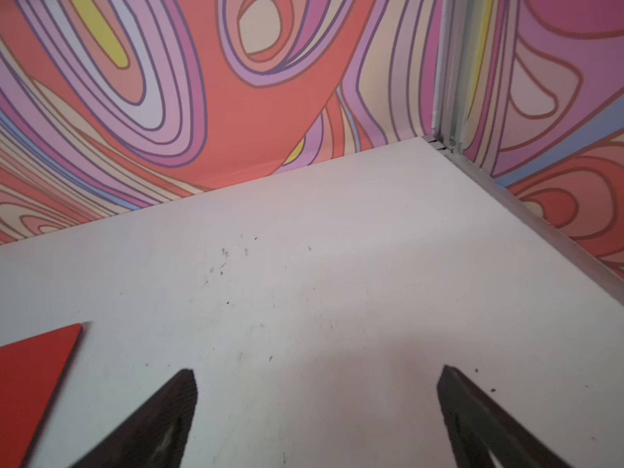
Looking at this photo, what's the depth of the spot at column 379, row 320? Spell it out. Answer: Two hundred two millimetres
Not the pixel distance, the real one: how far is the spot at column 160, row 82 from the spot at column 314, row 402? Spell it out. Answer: Four hundred twenty-two millimetres
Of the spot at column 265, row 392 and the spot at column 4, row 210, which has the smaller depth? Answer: The spot at column 265, row 392
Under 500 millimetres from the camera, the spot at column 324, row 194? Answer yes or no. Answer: Yes
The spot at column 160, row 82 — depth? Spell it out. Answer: Three hundred seventy-one millimetres
